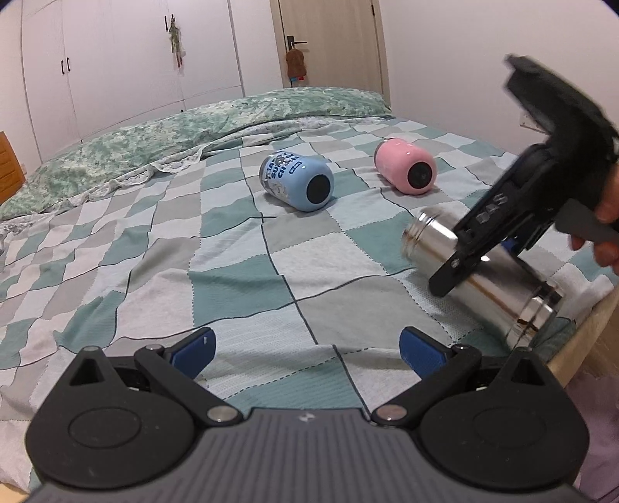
Distance of the point at 479,149 relative to the point at 69,274?
(a) 181.6 cm (b) 90.5 cm
Answer:
b
how far away is the point at 69,274 from the camera in this shot
(a) 172.6 cm (b) 18.0 cm (c) 81.2 cm (d) 38.2 cm
Answer:
d
Estimate the distance that separates the point at 275,372 and the point at 189,349.
(a) 10.7 cm (b) 1.2 cm (c) 5.1 cm (d) 2.5 cm
Answer:
a
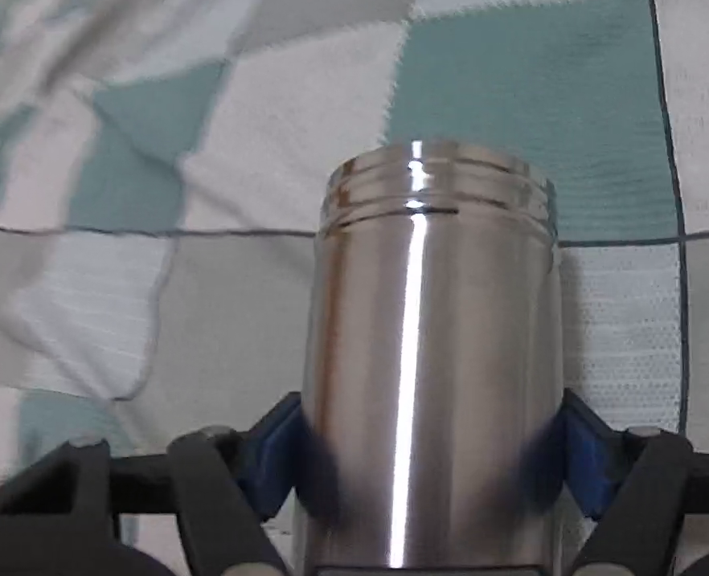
Distance of the point at 188,125 relative to the point at 551,341?
(a) 21.8 cm (b) 39.7 cm
Answer:
a
how far away is the point at 204,57 from the camera in this shot
(a) 6.9 cm (b) 3.4 cm (c) 29.4 cm (d) 14.3 cm
Answer:
c
Estimate the distance that separates the point at 247,328 and the point at 204,57.
(a) 8.5 cm (b) 16.1 cm
Answer:
b
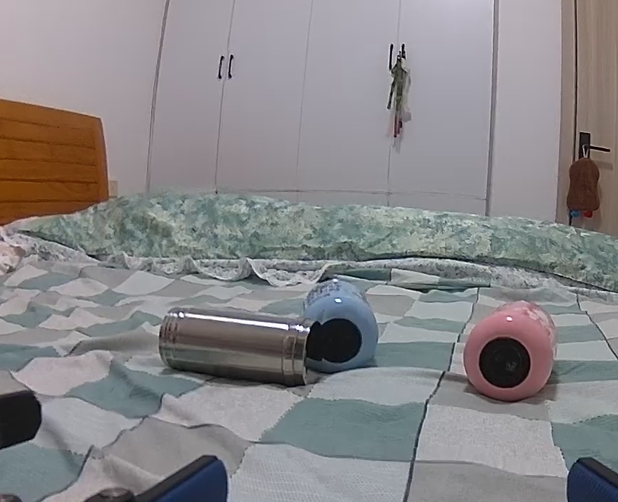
Distance of the point at 614,63 relative to the point at 484,174?
(a) 142.3 cm (b) 82.0 cm
Answer:
b
how far away is the point at 614,63 from the camera in this shot
(a) 328.0 cm (b) 195.8 cm
Answer:
b
Estimate the distance that separates the point at 452,331 and the point at 469,443.
(a) 10.4 cm (b) 24.2 cm (c) 15.9 cm (d) 37.0 cm
Answer:
d
